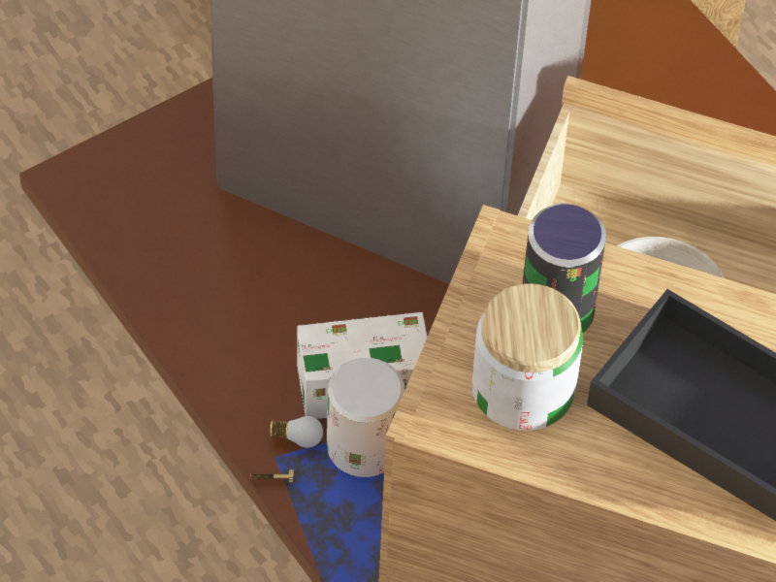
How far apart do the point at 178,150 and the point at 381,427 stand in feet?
1.516

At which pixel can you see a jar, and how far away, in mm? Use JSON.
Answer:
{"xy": [527, 357], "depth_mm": 2347}

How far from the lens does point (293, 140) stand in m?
2.859

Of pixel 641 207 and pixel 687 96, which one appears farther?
pixel 687 96

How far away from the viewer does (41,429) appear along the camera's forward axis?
390.2cm

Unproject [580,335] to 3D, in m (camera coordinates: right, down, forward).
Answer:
(0.162, 0.037, 2.382)

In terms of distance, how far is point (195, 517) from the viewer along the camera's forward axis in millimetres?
3830

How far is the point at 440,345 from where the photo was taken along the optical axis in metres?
2.475

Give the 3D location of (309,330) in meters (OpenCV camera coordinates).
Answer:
(-0.077, 0.039, 2.805)

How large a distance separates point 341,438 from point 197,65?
1.617 metres

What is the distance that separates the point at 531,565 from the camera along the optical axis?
8.229ft

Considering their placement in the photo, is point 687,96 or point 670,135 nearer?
point 670,135

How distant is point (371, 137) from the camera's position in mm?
2793

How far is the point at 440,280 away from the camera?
293.2 centimetres

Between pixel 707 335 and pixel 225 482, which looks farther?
pixel 225 482

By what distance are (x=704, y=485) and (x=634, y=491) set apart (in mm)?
60

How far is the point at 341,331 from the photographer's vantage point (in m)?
2.806

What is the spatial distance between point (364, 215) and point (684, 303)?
532mm
